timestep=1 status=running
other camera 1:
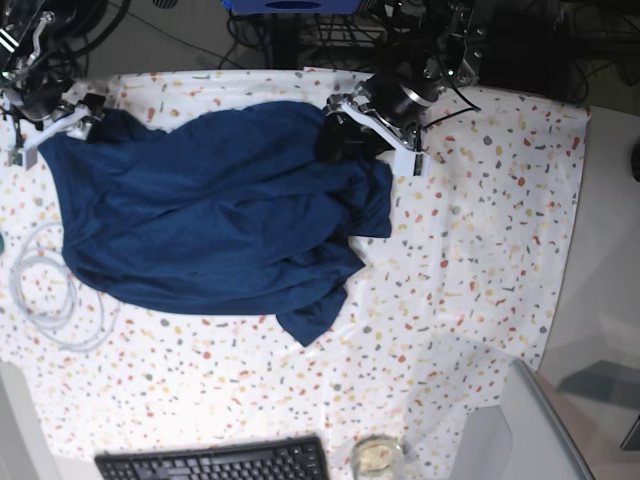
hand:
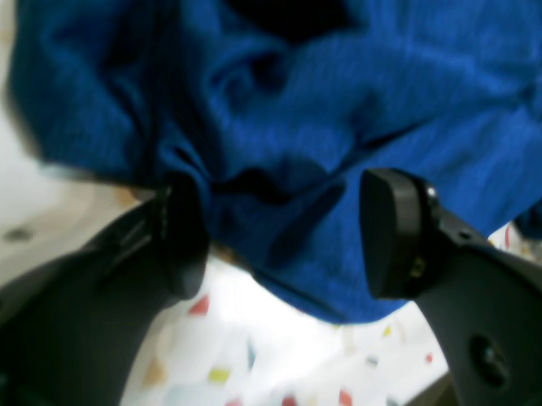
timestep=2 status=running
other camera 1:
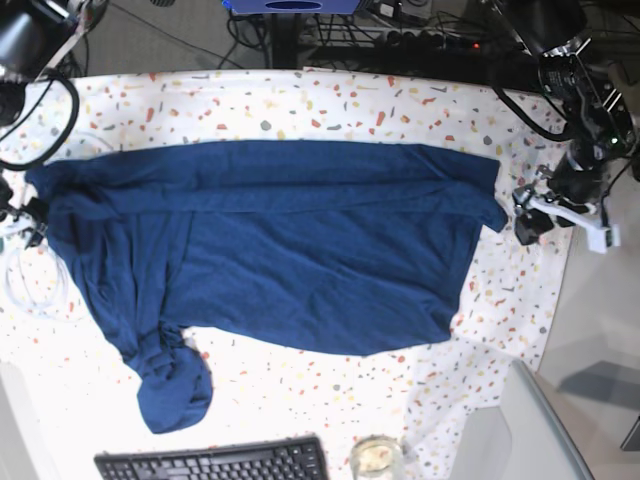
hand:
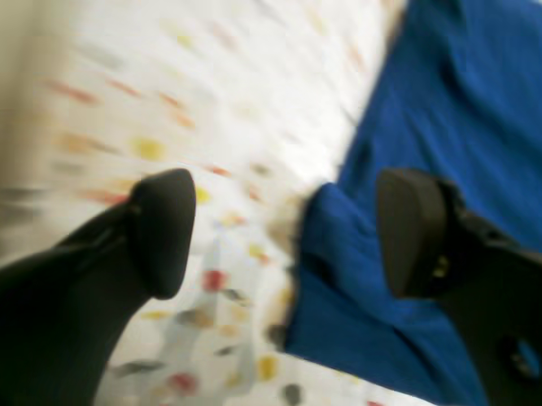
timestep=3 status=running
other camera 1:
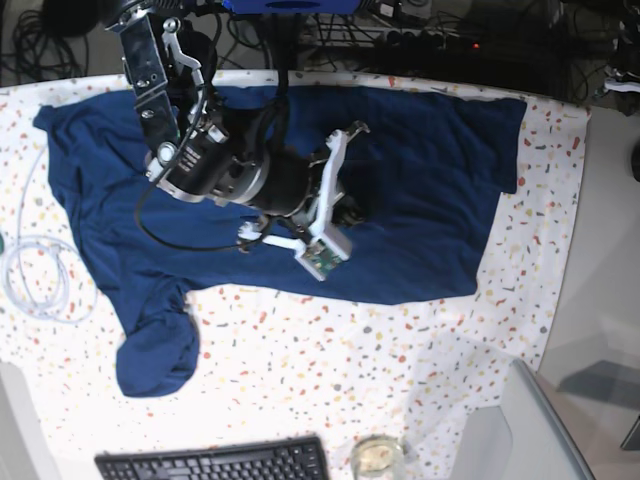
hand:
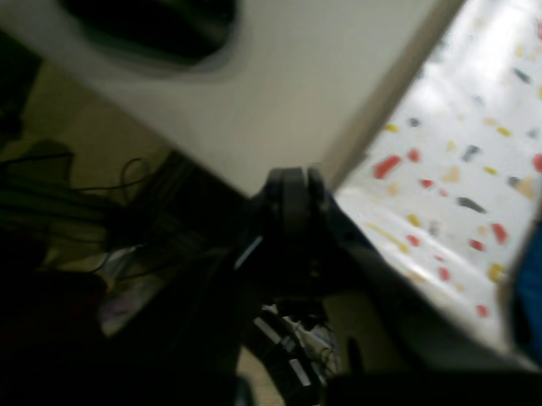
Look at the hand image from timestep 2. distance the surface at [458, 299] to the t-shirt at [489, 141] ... 20.5 cm
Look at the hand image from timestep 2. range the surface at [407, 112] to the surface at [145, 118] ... 17.4 cm
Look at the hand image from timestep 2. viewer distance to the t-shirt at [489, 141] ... 22.4 cm
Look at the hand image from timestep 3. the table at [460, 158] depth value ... 19.4 cm
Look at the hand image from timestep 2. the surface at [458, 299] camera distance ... 7.4 cm
